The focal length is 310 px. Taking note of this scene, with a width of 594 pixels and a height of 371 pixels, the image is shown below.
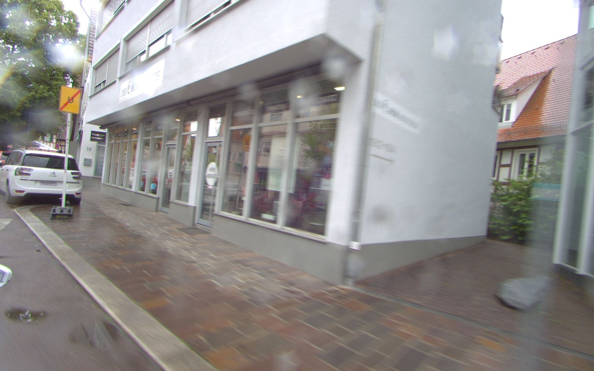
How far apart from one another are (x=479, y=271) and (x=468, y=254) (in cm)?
204

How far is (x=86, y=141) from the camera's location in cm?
1832

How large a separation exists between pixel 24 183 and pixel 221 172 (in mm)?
5890

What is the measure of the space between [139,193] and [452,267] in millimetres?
10579

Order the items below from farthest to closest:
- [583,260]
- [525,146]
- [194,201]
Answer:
[525,146]
[194,201]
[583,260]

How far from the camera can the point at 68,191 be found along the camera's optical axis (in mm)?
9509

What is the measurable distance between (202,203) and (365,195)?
488 cm

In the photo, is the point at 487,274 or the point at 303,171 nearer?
the point at 487,274

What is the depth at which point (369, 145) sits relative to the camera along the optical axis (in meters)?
4.87

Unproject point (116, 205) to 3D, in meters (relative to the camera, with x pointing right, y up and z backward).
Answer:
(-6.61, -0.41, -11.07)

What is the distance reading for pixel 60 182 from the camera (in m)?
9.37

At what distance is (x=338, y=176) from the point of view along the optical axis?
489 centimetres

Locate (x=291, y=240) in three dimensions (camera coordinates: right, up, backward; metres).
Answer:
(-0.12, -0.82, -5.52)

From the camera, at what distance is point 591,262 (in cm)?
588

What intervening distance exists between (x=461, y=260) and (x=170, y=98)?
28.2ft

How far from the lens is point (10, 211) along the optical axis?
26.6ft

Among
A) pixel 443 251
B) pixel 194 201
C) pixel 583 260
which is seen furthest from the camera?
pixel 194 201

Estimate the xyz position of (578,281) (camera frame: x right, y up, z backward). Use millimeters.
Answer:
(5784, -1752, -6311)

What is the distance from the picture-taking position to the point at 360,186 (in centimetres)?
476

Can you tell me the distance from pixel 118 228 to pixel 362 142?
5.96 meters

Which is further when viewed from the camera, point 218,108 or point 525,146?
point 525,146

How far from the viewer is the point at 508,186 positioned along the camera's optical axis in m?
12.3

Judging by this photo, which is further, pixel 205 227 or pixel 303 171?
pixel 303 171
